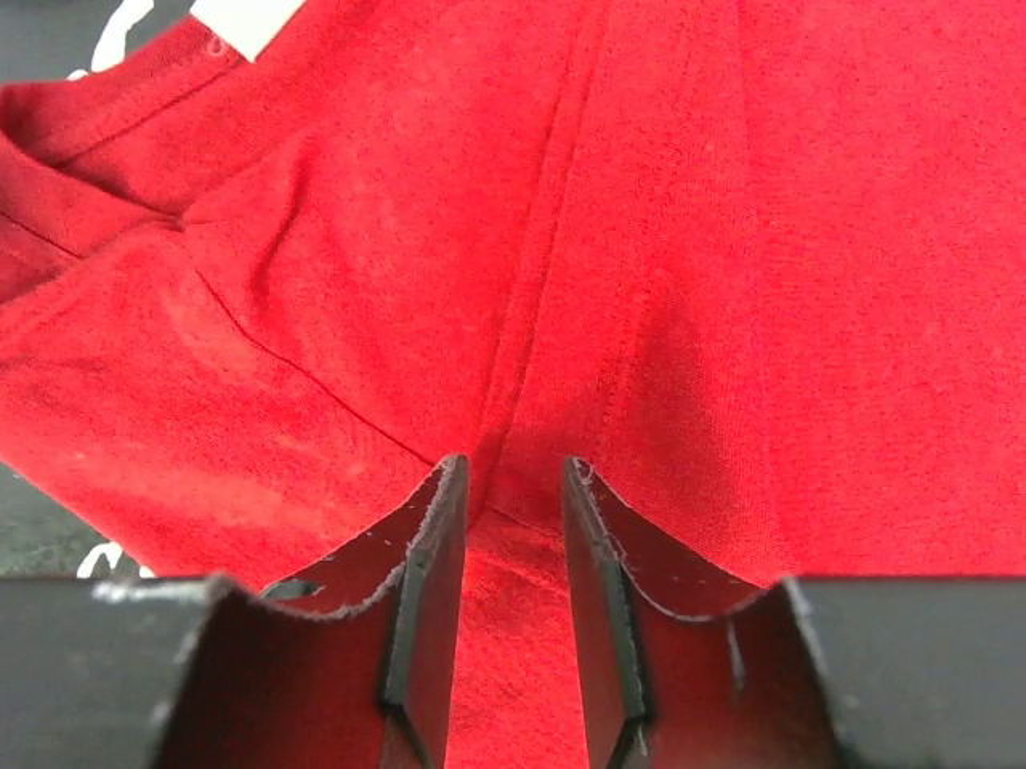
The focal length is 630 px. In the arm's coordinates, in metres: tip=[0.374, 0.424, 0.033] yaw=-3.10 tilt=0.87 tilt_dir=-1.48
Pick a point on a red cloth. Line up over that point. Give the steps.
Red cloth: at (696, 247)
Going straight down, the gripper lands at: (514, 469)
Offset right in the image ≈ 0.044 m
Offset up in the image ≈ 0.053 m
Image right, in the arm's axes = (cos(yaw), sin(yaw)) = (cos(-3.10), sin(-3.10)) = (-0.999, -0.042)
Image up, in the arm's axes = (-sin(yaw), cos(yaw)) = (0.042, -0.999)
Move = offset right · image right + offset up · image up = 0.044 · (-0.999, -0.042) + 0.053 · (0.042, -0.999) = (-0.042, -0.055) m
New position = tip + move = (0.374, 0.424) + (-0.042, -0.055) = (0.332, 0.369) m
Distance to move = √((-0.042)² + (-0.055)²) = 0.069 m
Lined up already (within 0.02 m)? 0.069 ≥ 0.02, so no
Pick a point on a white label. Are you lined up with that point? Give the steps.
White label: at (247, 24)
Going straight down, the gripper lands at: (514, 469)
Offset right in the image ≈ -0.063 m
Offset up in the image ≈ 0.110 m
Image right, in the arm's axes = (cos(yaw), sin(yaw)) = (cos(-3.10), sin(-3.10)) = (-0.999, -0.042)
Image up, in the arm's axes = (-sin(yaw), cos(yaw)) = (0.042, -0.999)
Move = offset right · image right + offset up · image up = -0.063 · (-0.999, -0.042) + 0.110 · (0.042, -0.999) = (0.068, -0.107) m
New position = tip + move = (0.374, 0.424) + (0.068, -0.107) = (0.442, 0.317) m
Distance to move = √(0.068² + (-0.107)²) = 0.127 m
Lined up (within 0.02 m)? 0.127 ≥ 0.02, so no
